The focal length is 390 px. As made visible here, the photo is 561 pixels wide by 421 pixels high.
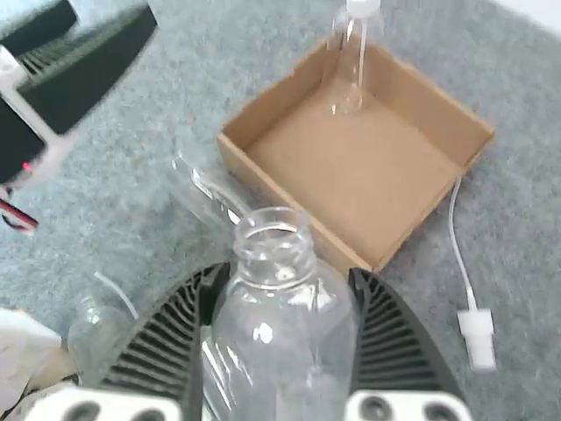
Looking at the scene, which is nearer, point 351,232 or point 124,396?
point 124,396

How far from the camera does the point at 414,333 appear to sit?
0.323ft

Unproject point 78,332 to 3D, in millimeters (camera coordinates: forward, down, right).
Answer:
(300, 92, -159)

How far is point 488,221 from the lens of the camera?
1.112ft

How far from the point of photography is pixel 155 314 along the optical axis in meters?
0.105

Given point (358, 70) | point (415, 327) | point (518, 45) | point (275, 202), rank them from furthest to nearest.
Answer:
1. point (518, 45)
2. point (358, 70)
3. point (275, 202)
4. point (415, 327)

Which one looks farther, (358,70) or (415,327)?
(358,70)

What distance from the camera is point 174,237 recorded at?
33.1cm

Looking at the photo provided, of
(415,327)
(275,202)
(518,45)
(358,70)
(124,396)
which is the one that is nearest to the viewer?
(124,396)

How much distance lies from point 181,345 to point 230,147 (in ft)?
0.712

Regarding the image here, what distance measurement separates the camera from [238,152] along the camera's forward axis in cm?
29.3

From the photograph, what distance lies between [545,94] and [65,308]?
1.567 ft

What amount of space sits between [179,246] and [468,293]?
237 mm

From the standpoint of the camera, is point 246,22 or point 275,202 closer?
point 275,202

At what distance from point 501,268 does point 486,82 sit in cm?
19.4

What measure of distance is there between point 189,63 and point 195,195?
0.151 m

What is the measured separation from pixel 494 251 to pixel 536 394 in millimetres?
109

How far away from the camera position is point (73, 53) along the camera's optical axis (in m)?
0.218

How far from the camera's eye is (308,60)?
33.4 centimetres

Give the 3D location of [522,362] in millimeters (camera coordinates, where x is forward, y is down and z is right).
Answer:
(294, 112, 174)

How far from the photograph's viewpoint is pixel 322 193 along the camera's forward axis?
1.139 ft

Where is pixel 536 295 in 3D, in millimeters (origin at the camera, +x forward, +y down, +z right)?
(314, 66, 196)

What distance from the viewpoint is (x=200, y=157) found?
1.186ft
